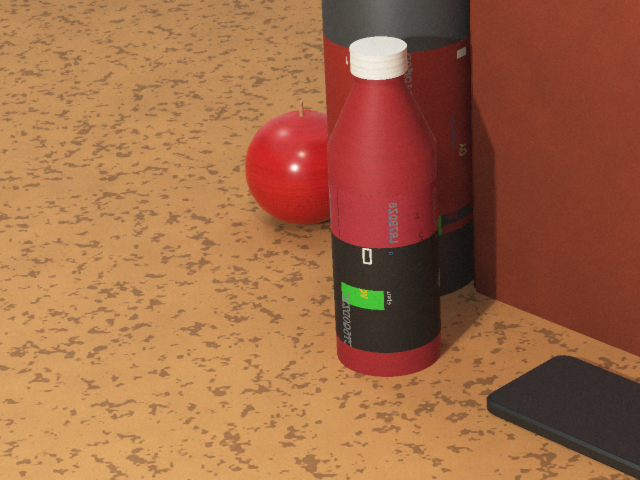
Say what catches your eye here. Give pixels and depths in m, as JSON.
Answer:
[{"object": "bottle", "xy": [384, 219], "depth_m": 1.065}]

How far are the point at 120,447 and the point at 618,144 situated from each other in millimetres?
308

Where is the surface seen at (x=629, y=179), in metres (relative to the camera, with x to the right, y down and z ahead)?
(0.165, -0.032, 1.075)

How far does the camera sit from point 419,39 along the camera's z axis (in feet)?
3.669

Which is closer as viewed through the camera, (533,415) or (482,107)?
(533,415)

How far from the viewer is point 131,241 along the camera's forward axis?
1.279 meters

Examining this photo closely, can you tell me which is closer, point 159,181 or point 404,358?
point 404,358

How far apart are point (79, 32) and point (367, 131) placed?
0.642 m

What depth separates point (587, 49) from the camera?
106.5 centimetres

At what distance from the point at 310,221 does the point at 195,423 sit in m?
0.237

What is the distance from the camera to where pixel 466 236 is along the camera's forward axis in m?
1.189

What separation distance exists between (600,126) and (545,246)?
0.300 ft

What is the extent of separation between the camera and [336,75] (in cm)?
114.8

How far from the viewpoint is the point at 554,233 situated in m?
1.129

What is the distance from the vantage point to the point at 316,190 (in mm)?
1251

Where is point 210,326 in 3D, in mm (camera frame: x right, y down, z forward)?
(-64, 50, 1169)

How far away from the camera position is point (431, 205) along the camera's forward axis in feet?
3.534

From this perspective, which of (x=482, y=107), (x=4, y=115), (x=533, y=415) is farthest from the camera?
(x=4, y=115)
